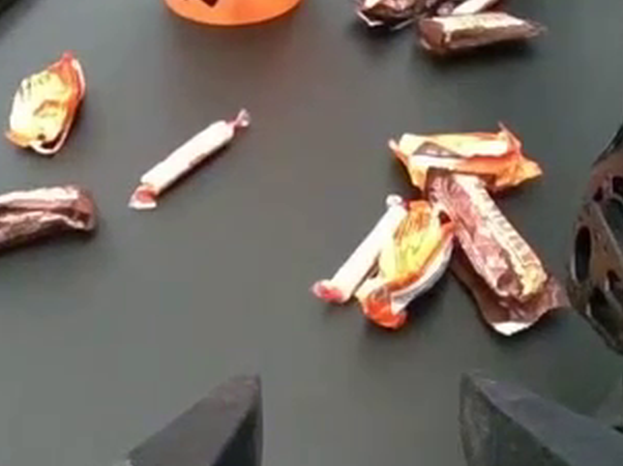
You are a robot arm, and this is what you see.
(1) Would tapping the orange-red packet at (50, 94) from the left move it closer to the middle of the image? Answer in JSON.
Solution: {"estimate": "yes"}
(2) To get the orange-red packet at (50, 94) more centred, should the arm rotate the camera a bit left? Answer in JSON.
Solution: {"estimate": "yes"}
